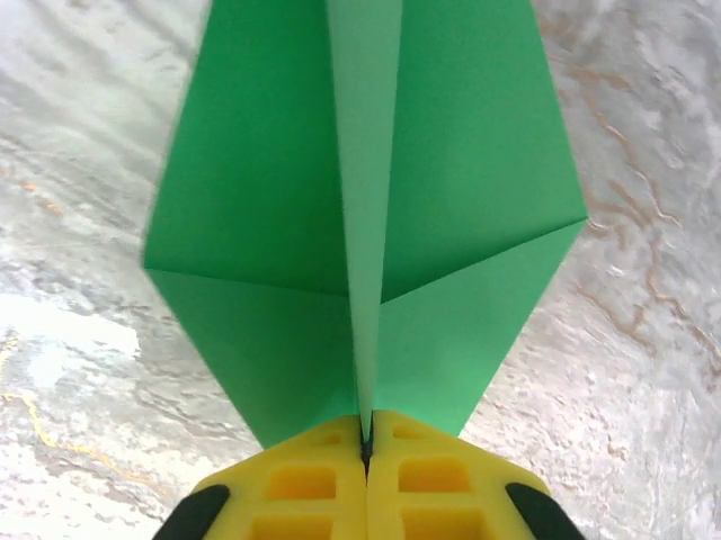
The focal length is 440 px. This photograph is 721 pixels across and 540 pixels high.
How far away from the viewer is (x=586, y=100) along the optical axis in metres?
0.116

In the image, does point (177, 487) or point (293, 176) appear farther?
point (177, 487)

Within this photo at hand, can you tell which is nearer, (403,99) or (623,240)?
(403,99)

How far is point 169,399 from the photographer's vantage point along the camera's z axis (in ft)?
0.355

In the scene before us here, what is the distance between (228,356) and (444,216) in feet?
0.205

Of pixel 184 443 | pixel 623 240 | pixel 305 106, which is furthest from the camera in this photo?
pixel 623 240

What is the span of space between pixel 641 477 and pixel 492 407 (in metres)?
0.083

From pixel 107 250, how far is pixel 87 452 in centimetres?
5.2

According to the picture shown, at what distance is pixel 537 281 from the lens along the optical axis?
125mm

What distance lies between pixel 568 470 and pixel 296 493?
12.5 centimetres

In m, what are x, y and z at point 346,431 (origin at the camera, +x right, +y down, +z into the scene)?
(-0.003, 0.030, 0.081)

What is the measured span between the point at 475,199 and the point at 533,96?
29 mm

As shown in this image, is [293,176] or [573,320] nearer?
[293,176]

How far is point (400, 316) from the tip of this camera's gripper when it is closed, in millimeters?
31

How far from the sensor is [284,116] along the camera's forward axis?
0.092 m

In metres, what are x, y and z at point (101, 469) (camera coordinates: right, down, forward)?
(-0.065, 0.050, 0.109)

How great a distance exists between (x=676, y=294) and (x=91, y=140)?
17.4 centimetres

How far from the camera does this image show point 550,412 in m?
0.146

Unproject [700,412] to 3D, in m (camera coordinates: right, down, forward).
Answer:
(0.130, 0.055, 0.167)

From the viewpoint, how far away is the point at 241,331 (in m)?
0.104

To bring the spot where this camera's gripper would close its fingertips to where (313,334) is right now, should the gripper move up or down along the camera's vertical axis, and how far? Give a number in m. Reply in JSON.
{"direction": "up", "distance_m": 0.020}

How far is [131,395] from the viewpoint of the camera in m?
0.105

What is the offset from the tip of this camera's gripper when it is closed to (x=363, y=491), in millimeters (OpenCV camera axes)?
(-1, -4, -32)

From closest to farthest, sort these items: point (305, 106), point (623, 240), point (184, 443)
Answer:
1. point (305, 106)
2. point (184, 443)
3. point (623, 240)

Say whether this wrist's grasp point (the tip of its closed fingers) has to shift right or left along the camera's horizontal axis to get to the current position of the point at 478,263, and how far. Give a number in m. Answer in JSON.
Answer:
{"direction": "right", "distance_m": 0.029}

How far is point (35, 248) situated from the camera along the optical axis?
9.1 cm

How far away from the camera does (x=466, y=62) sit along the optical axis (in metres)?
0.101
